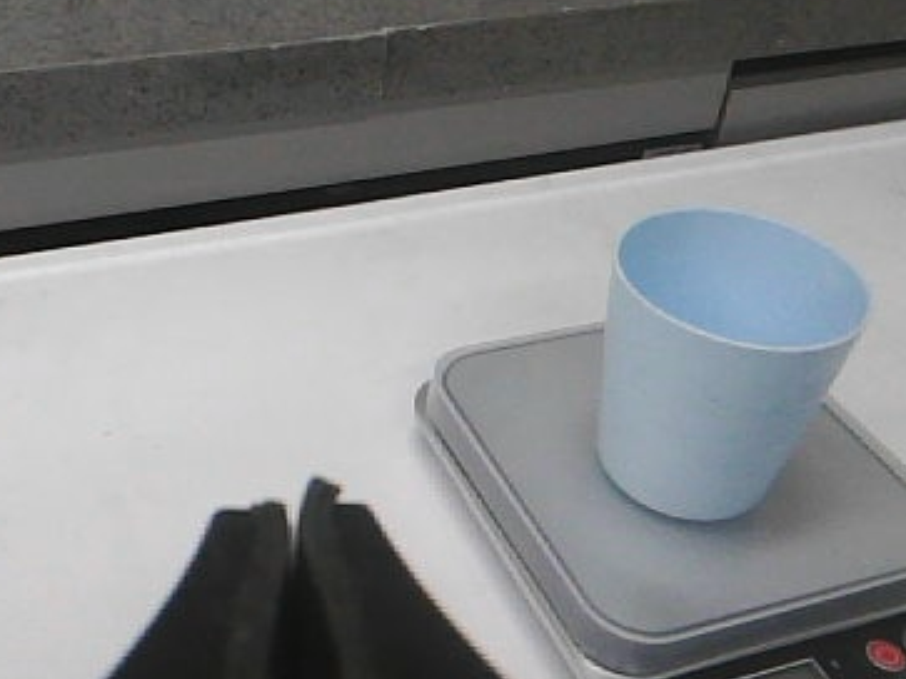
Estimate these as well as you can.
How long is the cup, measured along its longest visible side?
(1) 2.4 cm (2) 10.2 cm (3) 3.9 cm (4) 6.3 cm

(2)

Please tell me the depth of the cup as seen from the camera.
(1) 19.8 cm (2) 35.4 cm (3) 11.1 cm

(2)

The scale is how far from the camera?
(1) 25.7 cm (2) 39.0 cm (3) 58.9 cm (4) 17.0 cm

(2)

